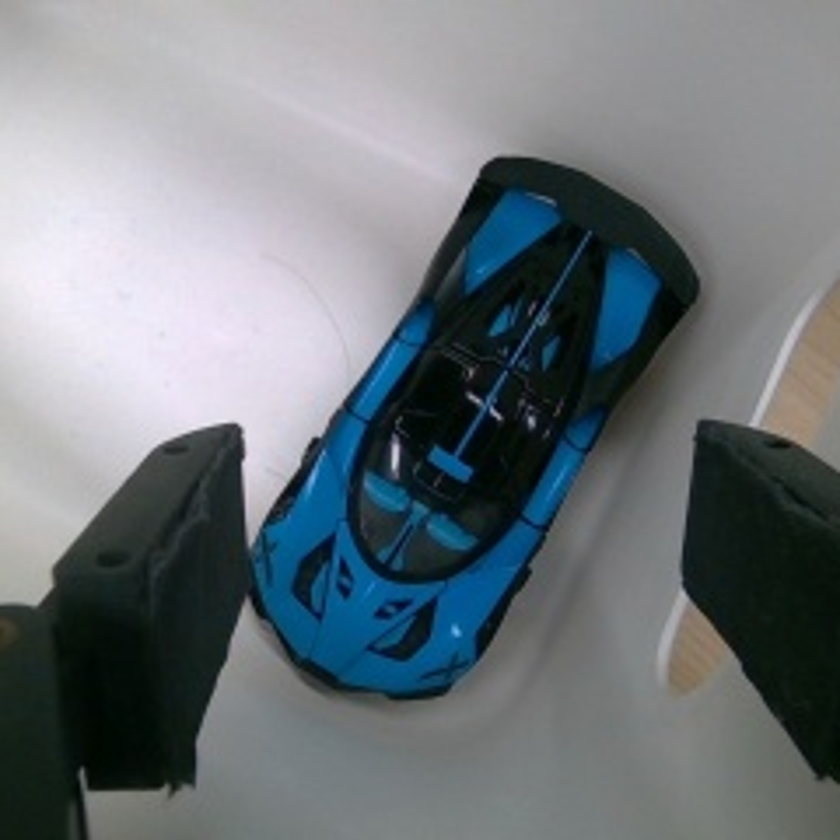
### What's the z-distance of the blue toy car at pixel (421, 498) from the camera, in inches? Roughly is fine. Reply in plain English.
The camera sees the blue toy car at pixel (421, 498) at a depth of 8 in.

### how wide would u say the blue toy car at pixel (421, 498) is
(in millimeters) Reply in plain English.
The physical width of the blue toy car at pixel (421, 498) comes out to 63 mm.

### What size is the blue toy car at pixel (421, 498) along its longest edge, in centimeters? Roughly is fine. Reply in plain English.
Physically, the blue toy car at pixel (421, 498) is about 15 cm in length.

